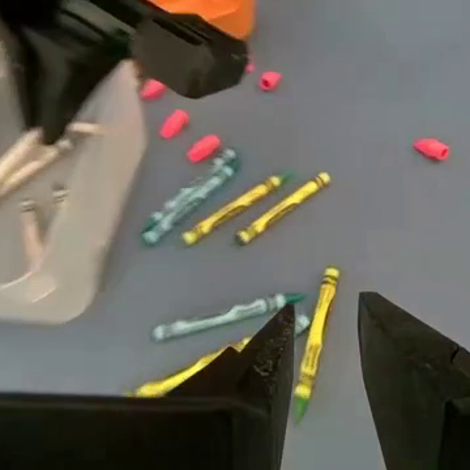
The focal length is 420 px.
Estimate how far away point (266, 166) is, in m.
0.311
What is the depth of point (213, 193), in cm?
30.1
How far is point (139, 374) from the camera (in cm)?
23.7
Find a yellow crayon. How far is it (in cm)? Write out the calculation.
Location: (311, 353)
Opposite edges: (296, 422), (331, 266)
Apparent span = sqrt((331 - 296)^2 + (422 - 266)^2) = 160 px
True span: about 9.0 cm
Depth = focal length * true span / apparent span = 420 * 9.0 / 160 = 23.6 cm
